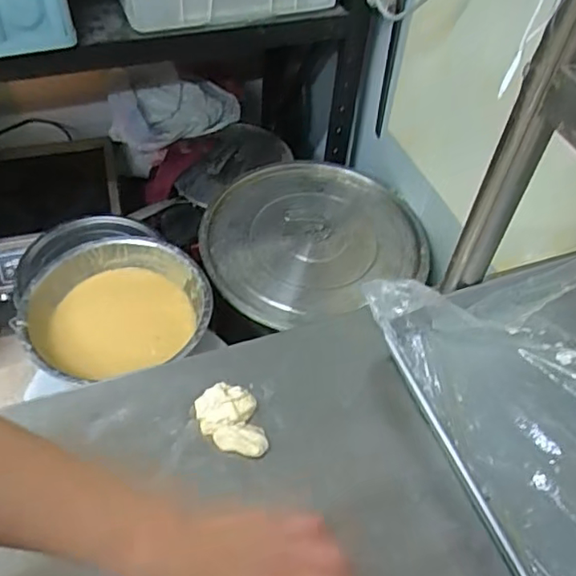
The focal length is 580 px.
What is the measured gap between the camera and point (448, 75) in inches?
43.28

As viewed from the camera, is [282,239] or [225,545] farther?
[282,239]

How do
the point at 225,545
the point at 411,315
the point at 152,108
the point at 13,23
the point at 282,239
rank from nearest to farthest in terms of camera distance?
the point at 225,545 → the point at 411,315 → the point at 13,23 → the point at 282,239 → the point at 152,108

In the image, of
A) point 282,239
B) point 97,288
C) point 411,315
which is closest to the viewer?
point 411,315

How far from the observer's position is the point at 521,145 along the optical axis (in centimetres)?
48.2

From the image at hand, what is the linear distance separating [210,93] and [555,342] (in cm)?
132.2

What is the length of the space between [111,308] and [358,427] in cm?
68.8

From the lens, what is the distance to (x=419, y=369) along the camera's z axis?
551 mm

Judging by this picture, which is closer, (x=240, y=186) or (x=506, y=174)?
(x=506, y=174)

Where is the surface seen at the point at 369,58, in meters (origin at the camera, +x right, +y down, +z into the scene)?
(0.166, -0.468, 1.191)

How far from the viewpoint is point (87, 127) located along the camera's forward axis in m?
1.801

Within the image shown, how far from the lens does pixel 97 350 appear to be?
3.547ft

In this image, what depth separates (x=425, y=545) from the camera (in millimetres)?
503

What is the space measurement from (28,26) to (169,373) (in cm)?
75.2

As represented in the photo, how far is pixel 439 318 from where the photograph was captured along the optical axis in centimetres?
58.5

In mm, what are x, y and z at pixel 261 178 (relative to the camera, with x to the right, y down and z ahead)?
(-62, -251, 1336)

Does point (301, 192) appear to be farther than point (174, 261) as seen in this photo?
Yes

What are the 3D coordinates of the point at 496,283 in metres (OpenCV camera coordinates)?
(0.221, -0.005, 0.621)

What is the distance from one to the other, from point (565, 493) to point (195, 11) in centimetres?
96.6

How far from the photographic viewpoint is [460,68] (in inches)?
42.38

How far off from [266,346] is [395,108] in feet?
2.710

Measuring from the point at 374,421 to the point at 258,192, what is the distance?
2.761ft

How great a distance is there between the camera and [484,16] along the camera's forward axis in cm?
97.5
